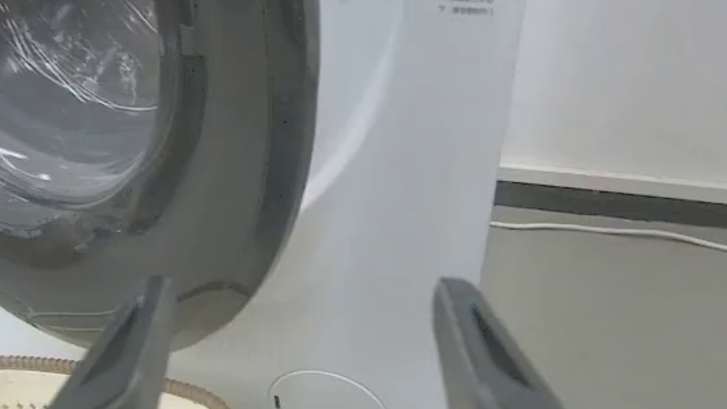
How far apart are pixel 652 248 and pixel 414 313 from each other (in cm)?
60.6

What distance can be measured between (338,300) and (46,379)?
0.277 m

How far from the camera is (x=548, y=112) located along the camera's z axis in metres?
0.974

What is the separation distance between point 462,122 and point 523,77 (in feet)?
1.903

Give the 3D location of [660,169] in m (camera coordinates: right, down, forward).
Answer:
(0.420, -0.048, 0.981)

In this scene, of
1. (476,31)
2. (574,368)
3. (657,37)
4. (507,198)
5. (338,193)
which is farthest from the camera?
(507,198)

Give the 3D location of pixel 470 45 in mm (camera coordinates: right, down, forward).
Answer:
(59, -90, 386)

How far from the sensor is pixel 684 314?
85.3 centimetres

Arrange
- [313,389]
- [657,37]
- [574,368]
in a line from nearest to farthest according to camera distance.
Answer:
[313,389]
[574,368]
[657,37]

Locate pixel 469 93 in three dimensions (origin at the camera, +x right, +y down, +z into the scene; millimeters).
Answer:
(61, -66, 401)

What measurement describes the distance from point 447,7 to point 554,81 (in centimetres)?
61.4

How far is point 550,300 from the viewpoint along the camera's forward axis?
87.6 centimetres

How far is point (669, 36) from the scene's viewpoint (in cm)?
89.0

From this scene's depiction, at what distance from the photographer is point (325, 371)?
1.820ft

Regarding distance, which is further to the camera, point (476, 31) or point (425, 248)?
point (425, 248)

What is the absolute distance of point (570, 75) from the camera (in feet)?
3.087

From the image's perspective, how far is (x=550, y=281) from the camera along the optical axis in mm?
906

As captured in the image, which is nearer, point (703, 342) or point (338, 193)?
point (338, 193)

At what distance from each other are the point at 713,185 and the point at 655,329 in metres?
0.268

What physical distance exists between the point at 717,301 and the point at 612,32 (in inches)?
14.77

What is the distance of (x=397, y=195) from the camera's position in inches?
17.59

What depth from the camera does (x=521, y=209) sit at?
3.438 feet
